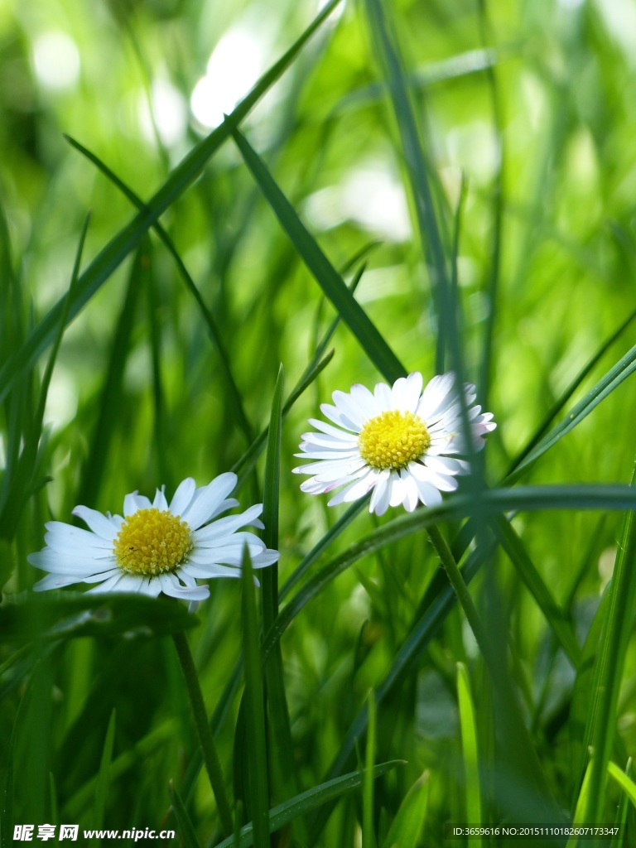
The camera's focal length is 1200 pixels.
Could you tell me how long the daisy flower head seen at [156, 543] is in the real world?
a) 0.4 in
b) 0.9 in
=> b
Between the blade of grass seen at [272, 609] and the green grass blade seen at [186, 281], which is nearer the lens?
a) the blade of grass
b) the green grass blade
=> a
Tell me how far into the scene the flower stem seen at [204, 730] sits, measured from the camera.
a) 1.7 in
b) 4.2 in
c) 2.7 in
=> b
At what distance from the camera does the yellow pollen disc seen at [151, 542] appear?
a) 4.4 in
b) 2.3 in
c) 1.1 in
=> a
